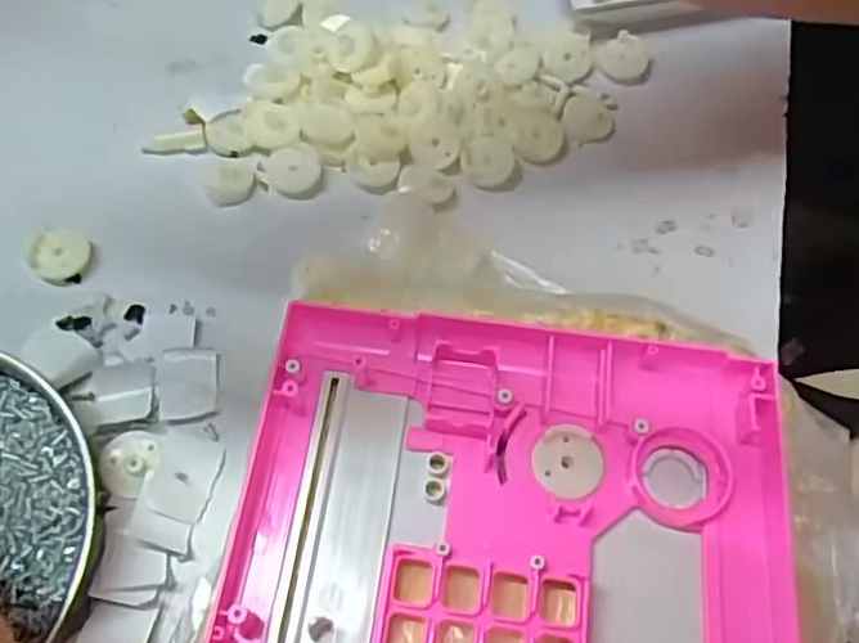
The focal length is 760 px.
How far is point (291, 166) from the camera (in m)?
0.326
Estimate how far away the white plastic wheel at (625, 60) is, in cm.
36.8
